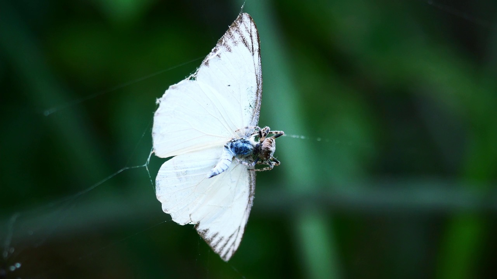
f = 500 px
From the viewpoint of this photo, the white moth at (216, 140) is 4 in away.
